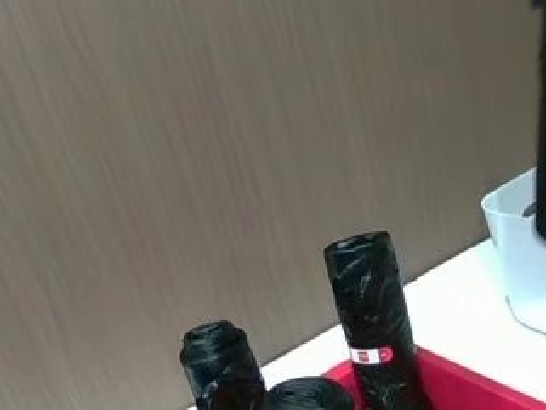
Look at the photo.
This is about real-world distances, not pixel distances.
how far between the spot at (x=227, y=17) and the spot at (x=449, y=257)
36.6 centimetres.
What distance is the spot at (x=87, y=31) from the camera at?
52.0 centimetres.
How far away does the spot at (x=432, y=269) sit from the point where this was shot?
74.2 centimetres.
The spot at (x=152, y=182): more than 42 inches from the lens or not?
No.
